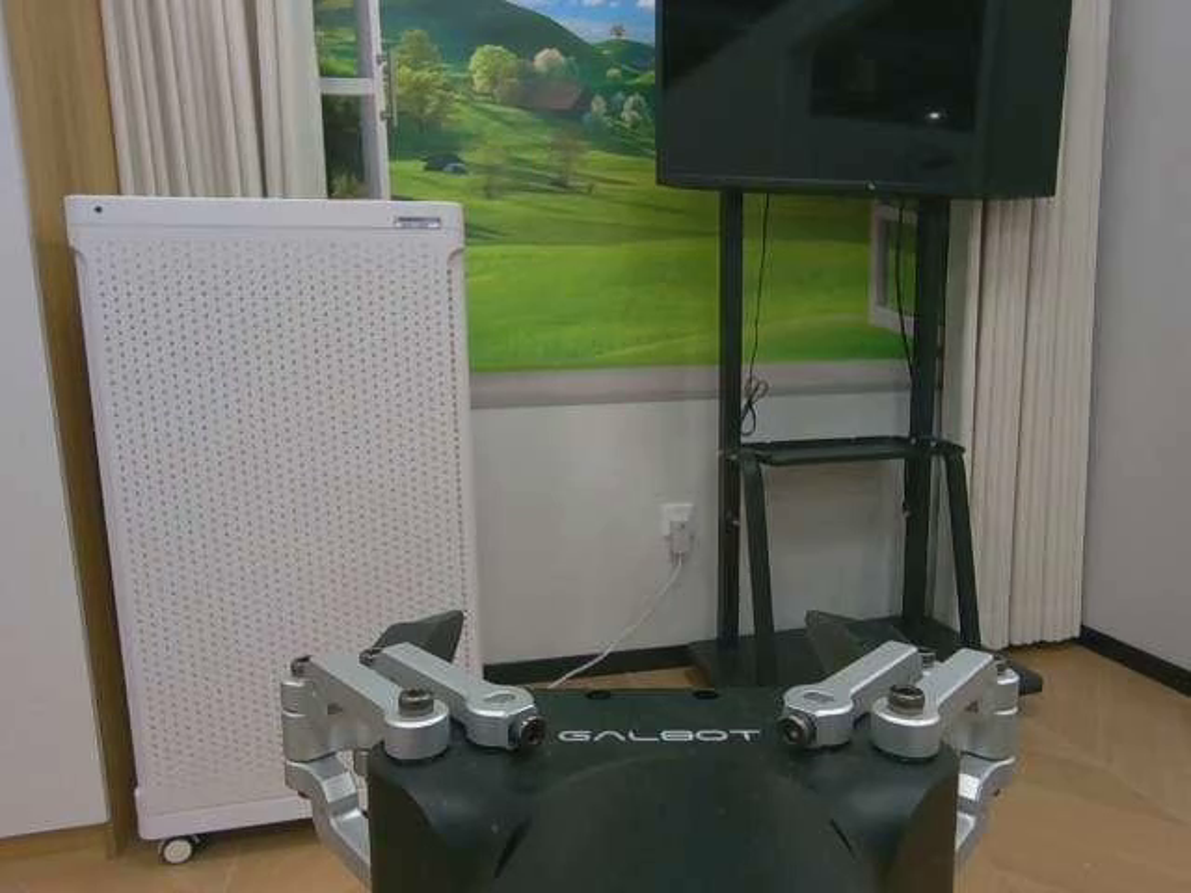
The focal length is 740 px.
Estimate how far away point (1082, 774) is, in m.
1.390
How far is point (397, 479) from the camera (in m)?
1.166
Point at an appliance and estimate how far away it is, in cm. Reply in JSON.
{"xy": [281, 505], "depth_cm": 113.5}
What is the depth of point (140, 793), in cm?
115.8
